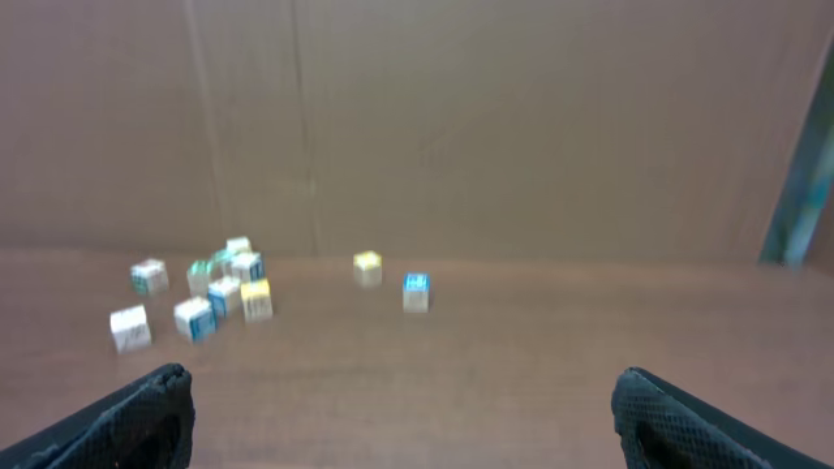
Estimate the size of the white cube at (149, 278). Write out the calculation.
Physical span ≈ 4.3 cm
Edges: (146, 261), (152, 293)
Span in pixels = √((152 − 146)² + (293 − 261)²) = 33 px
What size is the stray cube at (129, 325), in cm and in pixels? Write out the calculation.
Physical span ≈ 4.1 cm
Edges: (125, 310), (135, 348)
Span in pixels = √((135 − 125)² + (348 − 310)²) = 39 px
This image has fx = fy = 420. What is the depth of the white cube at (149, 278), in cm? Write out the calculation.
Distance from the camera = focal length × physical span / span in pixels = 420 × 4.3 / 33 = 54.7 cm
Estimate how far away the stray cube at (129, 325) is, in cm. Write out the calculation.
Distance from the camera = focal length × physical span / span in pixels = 420 × 4.1 / 39 = 44.2 cm
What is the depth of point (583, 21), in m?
0.52
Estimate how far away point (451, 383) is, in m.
0.38
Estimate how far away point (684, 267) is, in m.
0.61
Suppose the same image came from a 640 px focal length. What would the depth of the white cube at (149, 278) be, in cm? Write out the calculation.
Distance from the camera = focal length × physical span / span in pixels = 640 × 4.3 / 33 = 83.4 cm
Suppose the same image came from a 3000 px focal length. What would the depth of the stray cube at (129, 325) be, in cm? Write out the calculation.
Distance from the camera = focal length × physical span / span in pixels = 3000 × 4.1 / 39 = 315.4 cm
